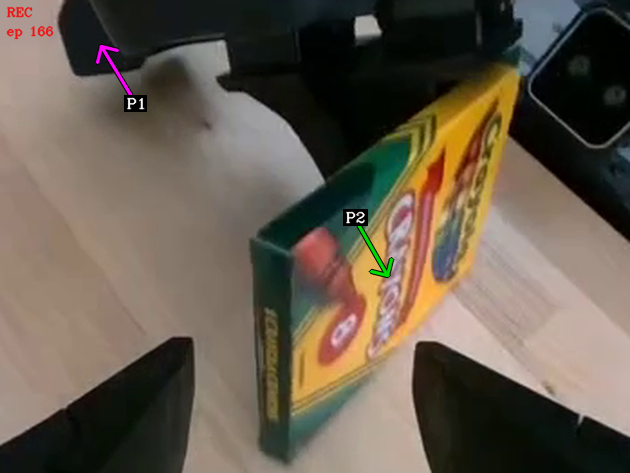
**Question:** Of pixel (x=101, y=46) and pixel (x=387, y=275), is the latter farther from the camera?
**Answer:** No

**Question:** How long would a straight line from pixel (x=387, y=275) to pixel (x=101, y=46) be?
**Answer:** About 112 millimeters

